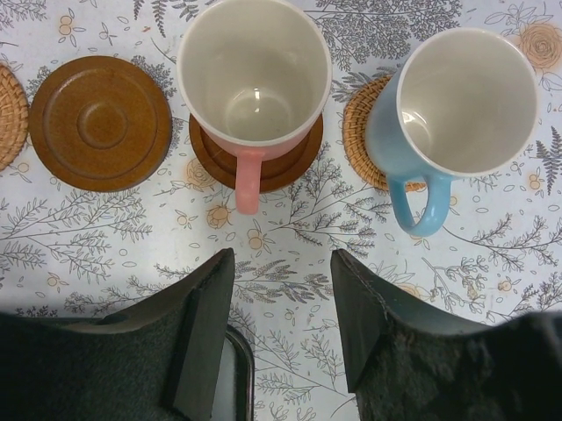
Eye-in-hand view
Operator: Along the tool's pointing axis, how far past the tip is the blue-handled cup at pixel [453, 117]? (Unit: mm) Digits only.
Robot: 137
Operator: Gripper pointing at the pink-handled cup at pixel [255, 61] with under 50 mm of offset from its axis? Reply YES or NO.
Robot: YES
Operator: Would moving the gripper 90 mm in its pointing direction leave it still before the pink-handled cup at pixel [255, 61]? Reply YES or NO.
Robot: YES
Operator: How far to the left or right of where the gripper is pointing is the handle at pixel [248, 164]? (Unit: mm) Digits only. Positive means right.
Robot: -19
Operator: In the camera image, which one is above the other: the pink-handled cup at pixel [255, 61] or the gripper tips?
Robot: the pink-handled cup at pixel [255, 61]
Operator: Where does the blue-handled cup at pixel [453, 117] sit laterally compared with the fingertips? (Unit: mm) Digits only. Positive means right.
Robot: +126
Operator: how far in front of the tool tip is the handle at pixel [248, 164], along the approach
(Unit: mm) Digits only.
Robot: 62
